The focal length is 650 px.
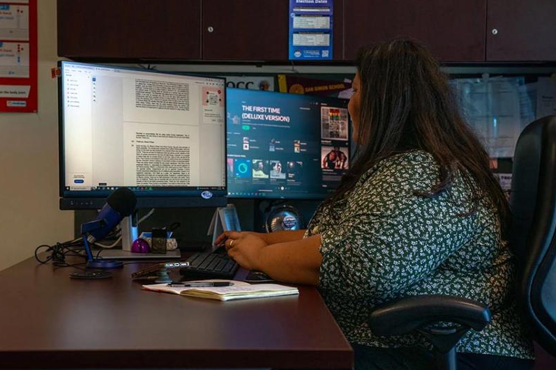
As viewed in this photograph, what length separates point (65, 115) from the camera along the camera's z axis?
1.77m

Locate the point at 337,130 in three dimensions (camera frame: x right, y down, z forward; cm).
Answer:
(21, -19, 226)

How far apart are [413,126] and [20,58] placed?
156cm

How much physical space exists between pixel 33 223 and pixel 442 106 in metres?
1.60

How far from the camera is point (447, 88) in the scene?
143 centimetres

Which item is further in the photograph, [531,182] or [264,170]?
[264,170]

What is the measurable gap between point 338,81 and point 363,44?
0.26 meters

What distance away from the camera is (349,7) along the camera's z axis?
2124mm

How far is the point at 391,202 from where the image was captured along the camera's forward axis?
1164 millimetres

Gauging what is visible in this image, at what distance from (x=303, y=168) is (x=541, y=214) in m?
1.11

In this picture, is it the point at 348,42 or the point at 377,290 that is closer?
the point at 377,290

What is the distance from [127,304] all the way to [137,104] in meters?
0.89

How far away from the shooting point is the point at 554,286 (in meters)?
1.18

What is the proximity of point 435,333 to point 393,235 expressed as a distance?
0.19m

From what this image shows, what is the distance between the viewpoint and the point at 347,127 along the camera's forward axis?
2.27 m

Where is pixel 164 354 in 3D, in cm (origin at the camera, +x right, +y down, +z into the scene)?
(-14, 21, 81)

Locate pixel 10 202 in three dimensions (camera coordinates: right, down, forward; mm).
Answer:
(-959, 63, 2362)

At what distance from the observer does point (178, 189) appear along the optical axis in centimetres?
193

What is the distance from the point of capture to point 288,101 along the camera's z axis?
219 centimetres

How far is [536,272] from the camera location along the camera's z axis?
1.17 metres

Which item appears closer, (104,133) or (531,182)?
(531,182)

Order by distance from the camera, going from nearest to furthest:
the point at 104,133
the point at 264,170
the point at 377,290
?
the point at 377,290
the point at 104,133
the point at 264,170

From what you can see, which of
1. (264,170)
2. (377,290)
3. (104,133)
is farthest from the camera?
(264,170)
